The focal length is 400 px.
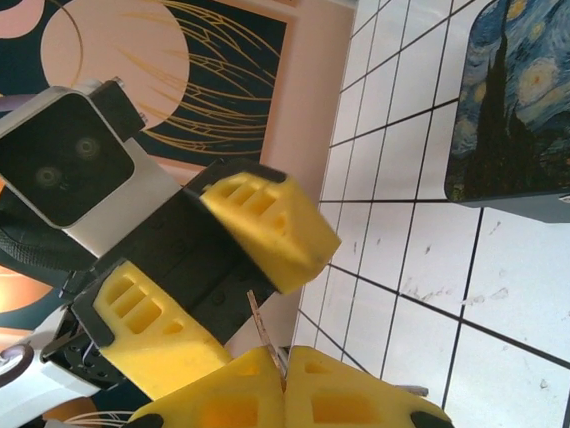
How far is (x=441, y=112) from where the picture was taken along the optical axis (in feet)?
1.343

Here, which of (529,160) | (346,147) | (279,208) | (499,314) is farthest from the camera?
(346,147)

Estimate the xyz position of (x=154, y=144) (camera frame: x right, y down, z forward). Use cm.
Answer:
(-23.9, -12.7, 71.9)

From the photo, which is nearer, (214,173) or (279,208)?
(279,208)

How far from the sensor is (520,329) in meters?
0.269

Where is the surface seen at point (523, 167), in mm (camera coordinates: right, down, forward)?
(118, -23, 197)

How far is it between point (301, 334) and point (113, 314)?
58.1cm

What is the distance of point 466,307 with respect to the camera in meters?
0.321

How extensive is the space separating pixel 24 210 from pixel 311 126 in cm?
62.6

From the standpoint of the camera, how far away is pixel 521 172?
0.198 m

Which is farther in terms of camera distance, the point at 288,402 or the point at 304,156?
the point at 304,156

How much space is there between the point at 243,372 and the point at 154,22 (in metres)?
0.775

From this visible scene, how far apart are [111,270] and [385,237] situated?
14.53 inches

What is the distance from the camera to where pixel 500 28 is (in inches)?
9.31

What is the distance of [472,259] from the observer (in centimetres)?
32.6

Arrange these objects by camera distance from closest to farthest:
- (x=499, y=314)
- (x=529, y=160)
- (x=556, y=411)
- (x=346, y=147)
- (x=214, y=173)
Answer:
(x=214, y=173)
(x=529, y=160)
(x=556, y=411)
(x=499, y=314)
(x=346, y=147)

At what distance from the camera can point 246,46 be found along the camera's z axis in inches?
29.69

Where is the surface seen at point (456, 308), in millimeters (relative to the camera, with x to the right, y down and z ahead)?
(144, 80, 332)

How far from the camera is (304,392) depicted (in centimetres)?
6.9

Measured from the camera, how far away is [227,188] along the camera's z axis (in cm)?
16.1

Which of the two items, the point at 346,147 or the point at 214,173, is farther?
the point at 346,147

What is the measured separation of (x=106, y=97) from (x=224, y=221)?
0.228 feet

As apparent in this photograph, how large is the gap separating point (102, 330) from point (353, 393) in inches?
3.54
